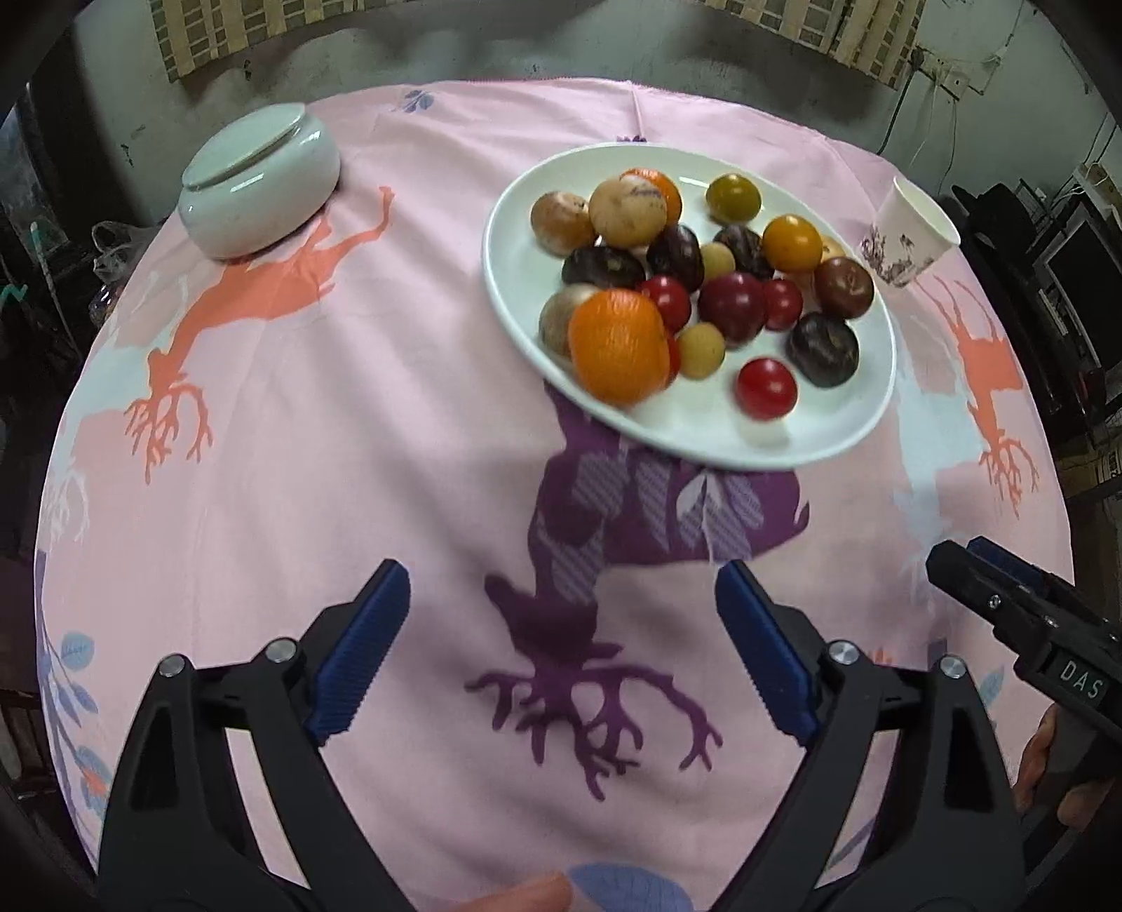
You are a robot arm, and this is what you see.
Toward the white plate at pixel column 699, row 422, how far does the big orange at pixel column 617, row 334 need to go in each camera direction: left/right, up/down, forward/back? Answer in inches. right by 1.8, then down by 1.2, then forward by 1.7
Left or right: which way does the white plate at pixel column 699, row 422 travel to reach the paper cup at pixel column 897, row 251 in this shot? right
Picture-wise, does getting the white plate at pixel column 699, row 422 to the paper cup at pixel column 897, row 251 require moving it down or up? up
Relative to the paper cup at pixel column 897, row 251, where is the small red tomato at pixel column 765, row 384 along the camera's left/right, up/down and forward/back axes? Answer in inches. left by 6.4, then down by 4.7, then back by 1.7
The big orange at pixel column 617, row 334 narrower than 0.9 inches? (yes/no) no
